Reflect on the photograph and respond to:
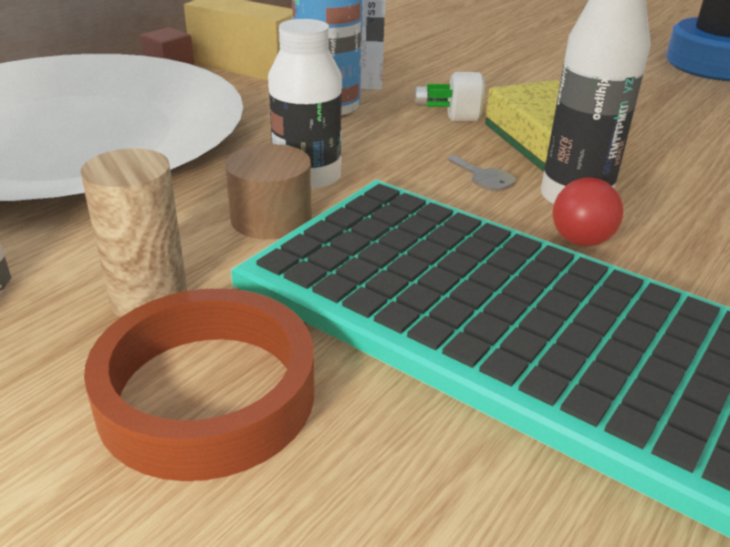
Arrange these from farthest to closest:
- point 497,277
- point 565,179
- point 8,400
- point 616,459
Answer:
point 565,179
point 497,277
point 8,400
point 616,459

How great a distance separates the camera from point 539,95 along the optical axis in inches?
21.52

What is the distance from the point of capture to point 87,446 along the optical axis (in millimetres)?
296

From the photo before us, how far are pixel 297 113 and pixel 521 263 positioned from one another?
0.170 meters

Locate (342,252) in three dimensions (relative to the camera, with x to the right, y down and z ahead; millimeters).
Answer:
(-12, -11, 388)

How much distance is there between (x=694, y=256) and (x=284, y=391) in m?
0.268

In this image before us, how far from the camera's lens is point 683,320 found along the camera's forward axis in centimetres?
34.7

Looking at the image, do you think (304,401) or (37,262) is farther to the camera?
(37,262)

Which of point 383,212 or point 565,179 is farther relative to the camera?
point 565,179

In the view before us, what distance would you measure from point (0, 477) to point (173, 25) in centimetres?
86.1

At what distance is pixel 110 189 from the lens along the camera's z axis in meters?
0.320

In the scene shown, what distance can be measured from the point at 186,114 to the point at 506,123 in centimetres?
24.4

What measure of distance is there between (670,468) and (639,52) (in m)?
0.243

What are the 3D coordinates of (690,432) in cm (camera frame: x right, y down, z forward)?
(13.0, 6.3, 28.9)

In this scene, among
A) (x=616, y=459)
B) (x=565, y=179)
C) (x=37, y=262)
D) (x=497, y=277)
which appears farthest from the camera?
(x=565, y=179)

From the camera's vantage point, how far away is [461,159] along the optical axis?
517mm

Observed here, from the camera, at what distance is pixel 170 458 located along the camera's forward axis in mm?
275

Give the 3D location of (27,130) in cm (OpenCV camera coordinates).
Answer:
(-24.9, -10.5, 53.5)

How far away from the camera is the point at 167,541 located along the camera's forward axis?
0.856 feet

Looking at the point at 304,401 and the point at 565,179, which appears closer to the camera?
the point at 304,401

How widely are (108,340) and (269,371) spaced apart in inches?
2.84

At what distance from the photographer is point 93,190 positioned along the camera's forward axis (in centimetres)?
32.4

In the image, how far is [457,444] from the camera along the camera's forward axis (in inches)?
11.88
